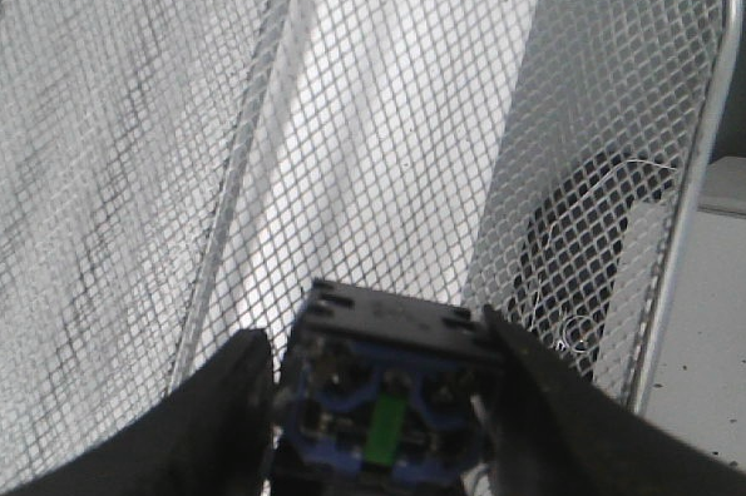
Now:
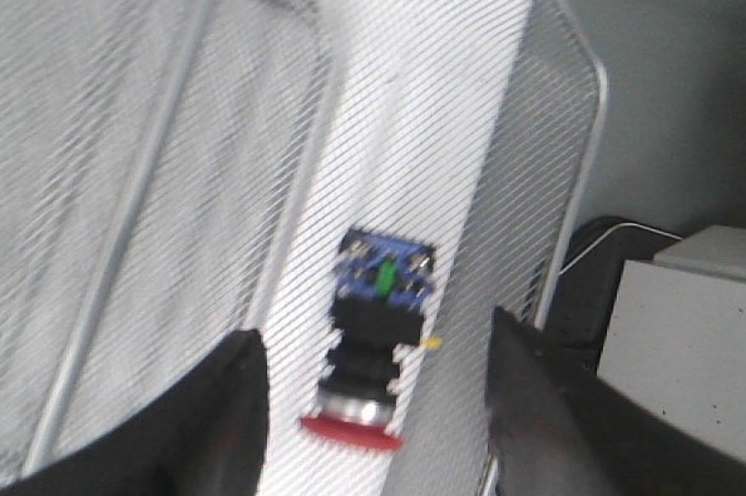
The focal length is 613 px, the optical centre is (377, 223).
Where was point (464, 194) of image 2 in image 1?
[486, 166]
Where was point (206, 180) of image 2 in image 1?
[121, 170]
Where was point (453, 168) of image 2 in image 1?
[469, 130]
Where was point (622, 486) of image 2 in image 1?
on the gripper
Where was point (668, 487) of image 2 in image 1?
on the gripper
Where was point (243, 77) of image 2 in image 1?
[163, 14]
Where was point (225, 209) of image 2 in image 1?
[152, 209]
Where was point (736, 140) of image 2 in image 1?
[745, 60]
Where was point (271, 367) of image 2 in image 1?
hidden
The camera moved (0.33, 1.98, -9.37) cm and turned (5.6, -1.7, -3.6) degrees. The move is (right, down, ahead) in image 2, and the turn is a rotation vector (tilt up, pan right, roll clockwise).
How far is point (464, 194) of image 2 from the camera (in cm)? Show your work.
In image 1: (486, 166)
Lens distortion: small
Without the rotation = (486, 166) rotated by (-5.6, 1.7, 3.6) degrees = (506, 233)
Parallax in x = 506 - 464 = 42 px
Pixels from centre = 506 - 377 = 129 px
Depth = (focal length × move right - pixels from centre × move ahead) / parallax = (613 × 0.33 - 129 × (-9.37)) / 42 = (202.29 - (-1208.73)) / 42 = 1411.02 / 42 = 33.6 cm
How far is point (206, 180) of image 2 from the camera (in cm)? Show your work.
In image 1: (121, 170)
Lens distortion: small
Without the rotation = (121, 170) rotated by (-5.6, 1.7, 3.6) degrees = (145, 215)
Parallax in x = 145 - 206 = -61 px
Pixels from centre = 145 - 377 = -232 px
Depth = (focal length × move right - pixels from centre × move ahead) / parallax = (613 × 0.33 - (-232) × (-9.37)) / (-61) = (202.29 - 2173.84) / (-61) = -1971.55 / (-61) = 32.3 cm
